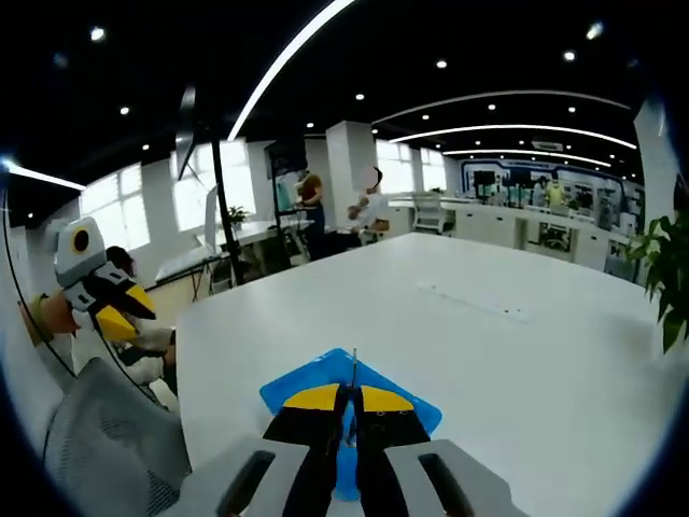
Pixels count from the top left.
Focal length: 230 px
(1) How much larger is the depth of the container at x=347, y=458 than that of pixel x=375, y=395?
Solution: Around 89 mm.
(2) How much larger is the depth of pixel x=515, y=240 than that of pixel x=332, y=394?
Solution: Around 1959 mm.
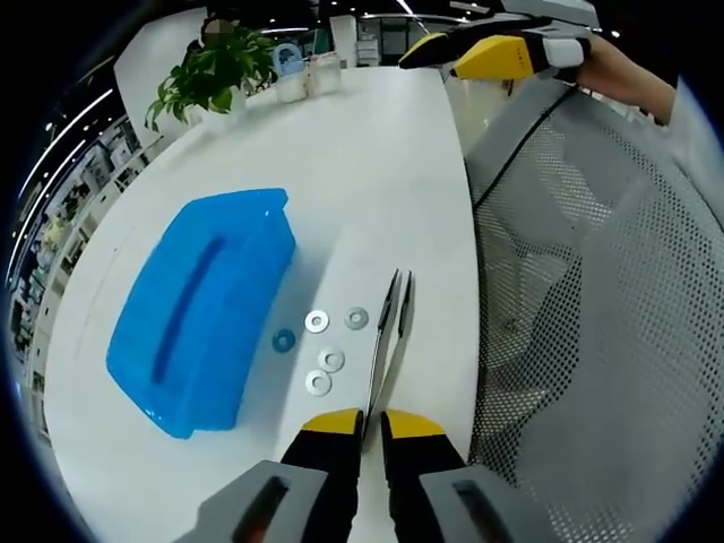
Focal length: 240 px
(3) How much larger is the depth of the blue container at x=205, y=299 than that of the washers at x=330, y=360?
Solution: Around 23 mm.
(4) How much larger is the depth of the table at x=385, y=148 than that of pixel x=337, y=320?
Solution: Around 118 mm.
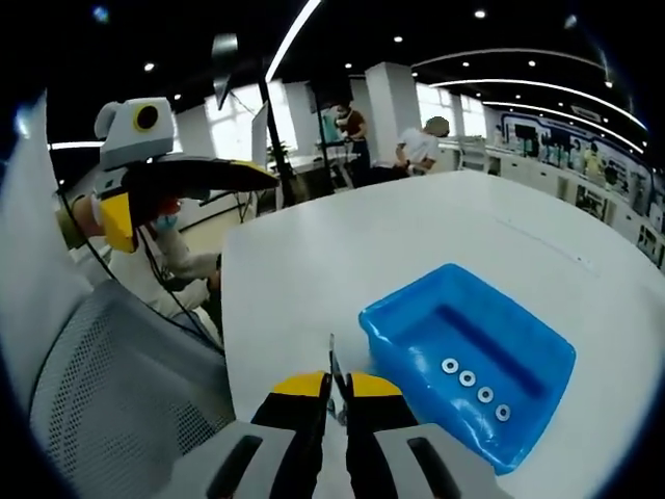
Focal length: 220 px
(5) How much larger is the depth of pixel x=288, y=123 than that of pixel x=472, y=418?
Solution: Around 3546 mm.
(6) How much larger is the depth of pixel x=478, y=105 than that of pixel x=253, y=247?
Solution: Around 3597 mm.
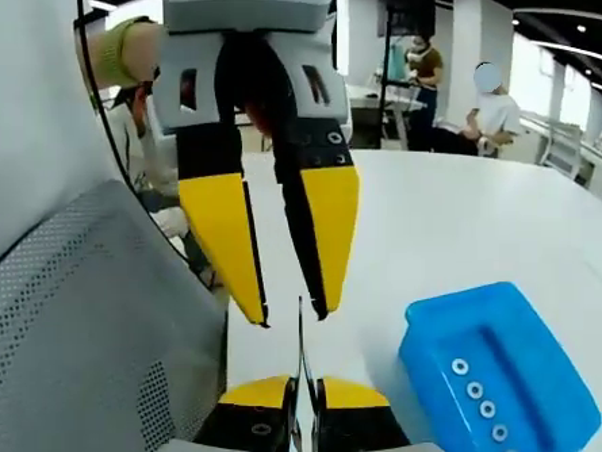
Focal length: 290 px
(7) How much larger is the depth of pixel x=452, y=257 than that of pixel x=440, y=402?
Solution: Around 182 mm.
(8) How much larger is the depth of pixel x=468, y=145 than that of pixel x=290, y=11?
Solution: Around 1708 mm.
